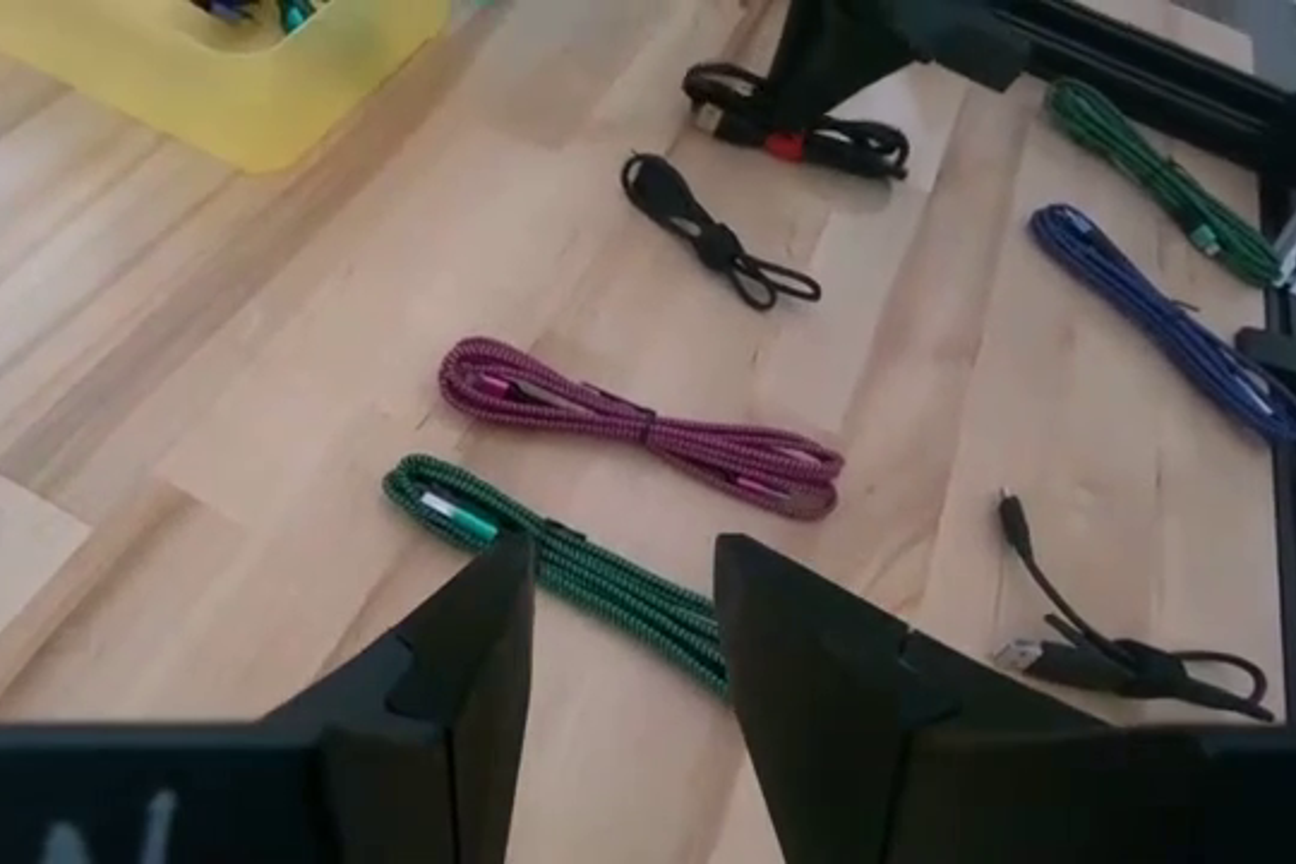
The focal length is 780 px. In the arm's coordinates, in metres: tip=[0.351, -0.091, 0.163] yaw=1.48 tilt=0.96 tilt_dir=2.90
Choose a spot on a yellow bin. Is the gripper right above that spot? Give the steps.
Yellow bin: pixel (246, 87)
Going straight down, the gripper lands at: (478, 787)
Error right in the picture ≈ -0.117 m
Error up in the picture ≈ 0.244 m
Picture right, in the arm's axes = (cos(yaw), sin(yaw)) = (cos(1.48), sin(1.48)) = (0.091, 0.996)
Picture up, in the arm's axes = (-sin(yaw), cos(yaw)) = (-0.996, 0.091)
Move = error right × picture right + error up × picture up = -0.117 × (0.091, 0.996) + 0.244 × (-0.996, 0.091) = (-0.254, -0.094) m
Target = tip + move = (0.351, -0.091) + (-0.254, -0.094) = (0.097, -0.185) m
Distance to move = √((-0.254)² + (-0.094)²) = 0.271 m
Lined up (within 0.02 m)? 0.271 ≥ 0.02, so no
